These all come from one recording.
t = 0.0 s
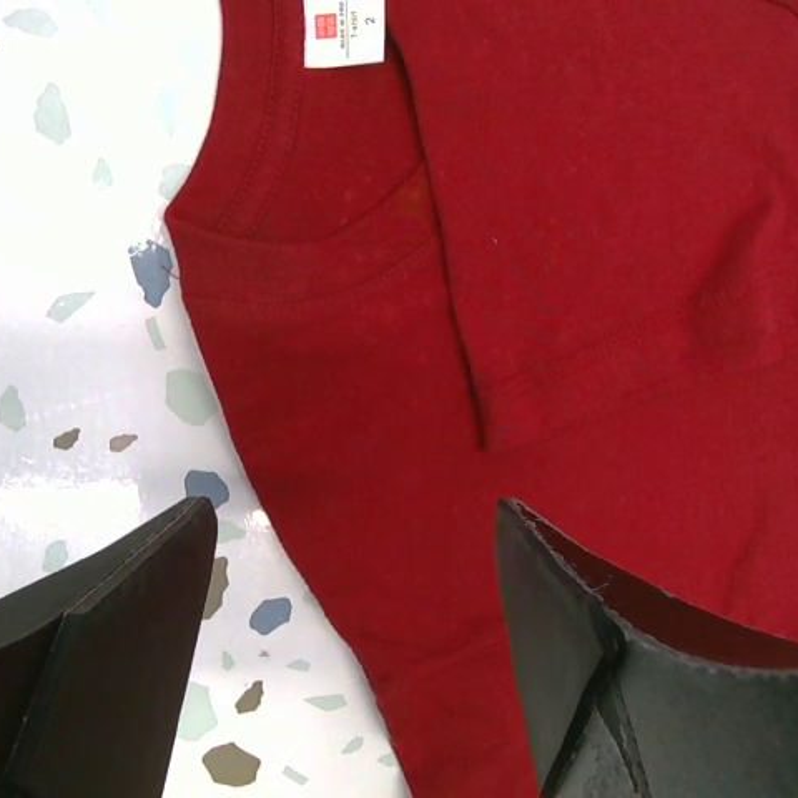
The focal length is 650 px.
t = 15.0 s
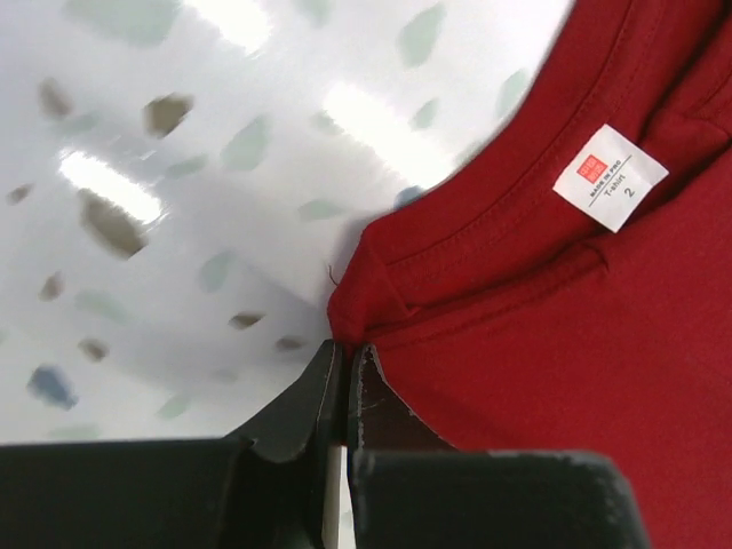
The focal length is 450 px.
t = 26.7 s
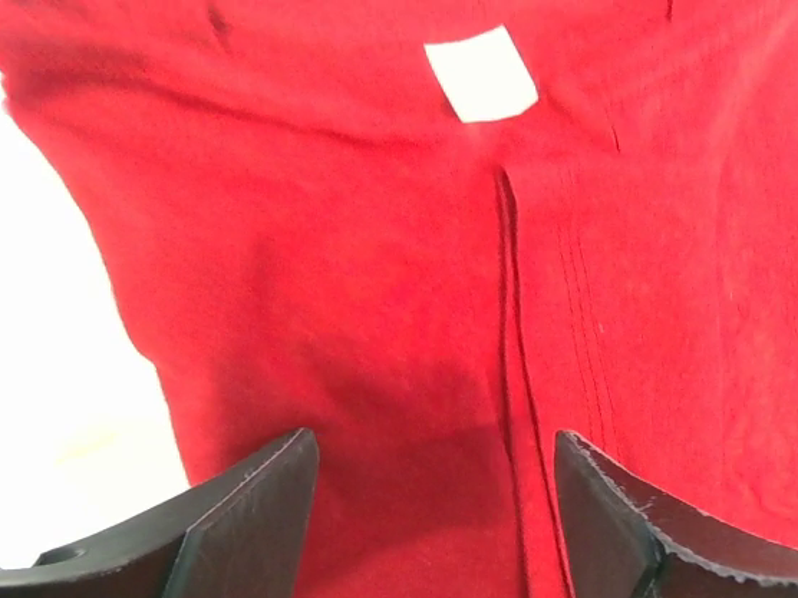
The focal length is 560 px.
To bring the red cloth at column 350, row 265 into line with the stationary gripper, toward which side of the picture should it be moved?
Right
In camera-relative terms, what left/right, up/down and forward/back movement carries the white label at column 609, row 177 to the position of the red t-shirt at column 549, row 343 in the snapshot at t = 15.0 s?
13 mm left, 56 mm down, 16 mm forward
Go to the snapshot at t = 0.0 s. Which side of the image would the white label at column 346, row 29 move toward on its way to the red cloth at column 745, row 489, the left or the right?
Right
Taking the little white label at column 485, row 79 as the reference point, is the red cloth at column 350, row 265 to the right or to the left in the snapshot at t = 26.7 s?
Left
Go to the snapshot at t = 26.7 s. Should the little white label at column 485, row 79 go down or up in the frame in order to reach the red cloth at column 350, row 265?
Down
